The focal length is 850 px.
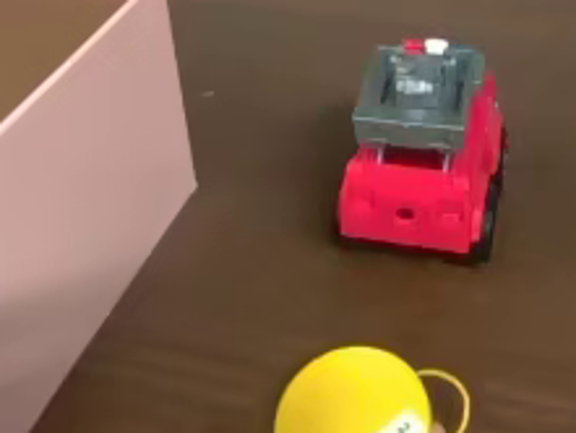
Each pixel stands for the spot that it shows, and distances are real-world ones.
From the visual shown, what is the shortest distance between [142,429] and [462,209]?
0.131m

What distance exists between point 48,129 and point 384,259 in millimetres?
144

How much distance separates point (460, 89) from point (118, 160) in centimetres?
12.7

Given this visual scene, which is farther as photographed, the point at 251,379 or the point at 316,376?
the point at 251,379

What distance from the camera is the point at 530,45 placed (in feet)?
1.517

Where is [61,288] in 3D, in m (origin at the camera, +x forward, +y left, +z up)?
(0.297, 0.074, -0.023)

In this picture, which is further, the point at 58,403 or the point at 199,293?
the point at 199,293

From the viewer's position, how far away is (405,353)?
0.311m

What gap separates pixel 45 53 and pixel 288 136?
11.7 cm

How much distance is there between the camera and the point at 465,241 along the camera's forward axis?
0.310 m

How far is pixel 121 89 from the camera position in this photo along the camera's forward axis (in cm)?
30.5

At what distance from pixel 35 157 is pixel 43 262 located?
3.6 centimetres

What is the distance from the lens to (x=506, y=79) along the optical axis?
1.438 feet

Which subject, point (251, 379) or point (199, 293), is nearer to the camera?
point (251, 379)

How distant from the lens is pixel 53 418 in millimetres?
304

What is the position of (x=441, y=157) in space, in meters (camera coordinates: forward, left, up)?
(0.302, -0.056, 0.021)

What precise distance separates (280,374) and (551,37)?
27.2 centimetres

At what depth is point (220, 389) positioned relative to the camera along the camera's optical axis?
1.002 ft

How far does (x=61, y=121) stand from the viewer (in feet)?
0.894

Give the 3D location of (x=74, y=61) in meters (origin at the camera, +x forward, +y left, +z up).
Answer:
(0.273, 0.067, 0.049)

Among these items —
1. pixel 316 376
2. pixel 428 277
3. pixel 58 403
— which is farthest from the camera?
pixel 428 277

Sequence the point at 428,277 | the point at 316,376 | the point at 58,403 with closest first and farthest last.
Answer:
1. the point at 316,376
2. the point at 58,403
3. the point at 428,277

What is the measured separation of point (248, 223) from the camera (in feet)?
1.208
